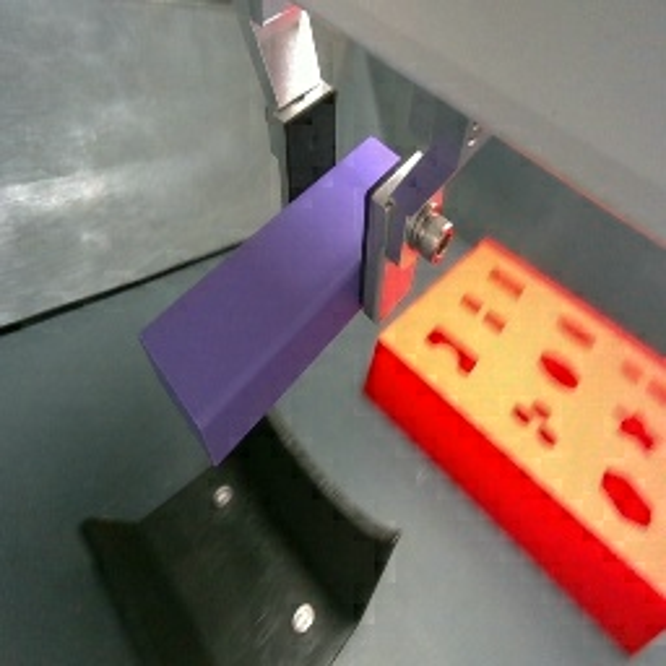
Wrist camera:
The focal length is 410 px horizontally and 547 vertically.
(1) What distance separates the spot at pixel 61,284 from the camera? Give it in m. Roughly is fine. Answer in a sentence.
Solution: Measured from the camera, the spot at pixel 61,284 is 0.33 m away.
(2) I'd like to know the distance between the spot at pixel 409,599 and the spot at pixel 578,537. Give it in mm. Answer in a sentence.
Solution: Taking depth into account, the spot at pixel 409,599 and the spot at pixel 578,537 are 117 mm apart.
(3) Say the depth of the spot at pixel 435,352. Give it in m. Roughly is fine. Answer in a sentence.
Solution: The spot at pixel 435,352 is at a depth of 0.33 m.
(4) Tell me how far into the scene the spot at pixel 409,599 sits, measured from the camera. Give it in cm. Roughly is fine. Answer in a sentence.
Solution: The camera sees the spot at pixel 409,599 at a depth of 26 cm.
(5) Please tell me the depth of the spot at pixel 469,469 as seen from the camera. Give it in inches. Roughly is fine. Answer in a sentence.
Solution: In camera coordinates, the spot at pixel 469,469 has a depth of 12 in.
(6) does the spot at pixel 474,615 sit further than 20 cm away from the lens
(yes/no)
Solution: Yes.
